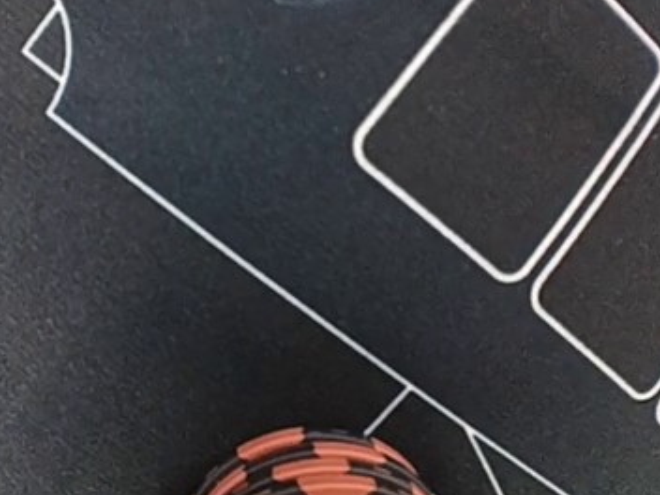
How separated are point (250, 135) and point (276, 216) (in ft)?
0.038

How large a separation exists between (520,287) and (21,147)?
7.5 centimetres

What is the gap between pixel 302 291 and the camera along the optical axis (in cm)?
9.0

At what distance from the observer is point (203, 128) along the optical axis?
0.278ft

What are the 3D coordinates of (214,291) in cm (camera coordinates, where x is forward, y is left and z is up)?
(8.8, 1.6, -0.6)

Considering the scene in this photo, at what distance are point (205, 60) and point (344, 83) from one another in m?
0.019

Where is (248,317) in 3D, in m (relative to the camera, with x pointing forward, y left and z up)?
(0.090, 0.011, -0.010)

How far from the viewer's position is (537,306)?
0.096 metres

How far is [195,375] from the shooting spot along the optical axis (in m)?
0.090

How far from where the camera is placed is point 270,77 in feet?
0.278

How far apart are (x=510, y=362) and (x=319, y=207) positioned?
0.126 ft

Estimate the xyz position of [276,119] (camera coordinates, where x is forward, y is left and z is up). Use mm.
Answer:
(86, 7, 17)

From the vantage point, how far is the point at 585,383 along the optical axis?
9.9 cm

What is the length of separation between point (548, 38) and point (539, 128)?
1.4 cm

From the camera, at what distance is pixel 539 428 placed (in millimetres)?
99

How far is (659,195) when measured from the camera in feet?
0.314

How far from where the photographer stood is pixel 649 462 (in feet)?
0.342

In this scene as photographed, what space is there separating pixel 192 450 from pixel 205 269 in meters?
0.028
